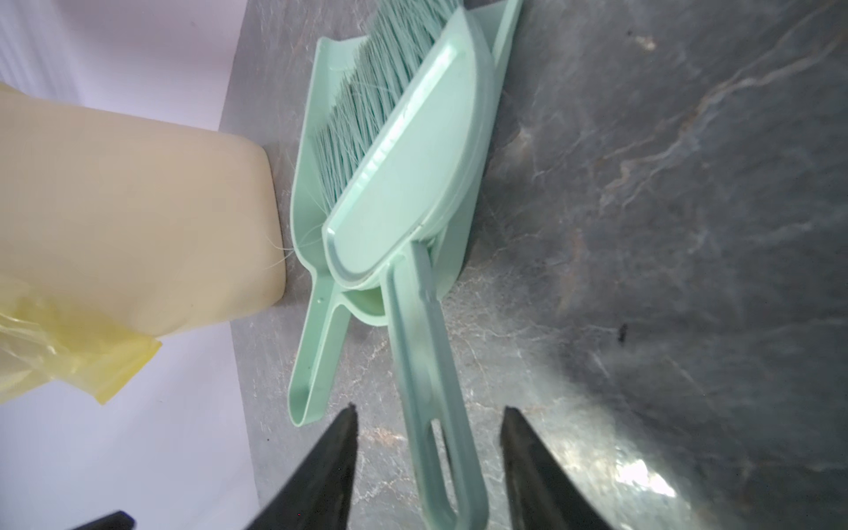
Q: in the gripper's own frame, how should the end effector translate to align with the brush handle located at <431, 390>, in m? The end effector points straight at the brush handle located at <431, 390> after shifting 0.002 m right and 0.014 m up.
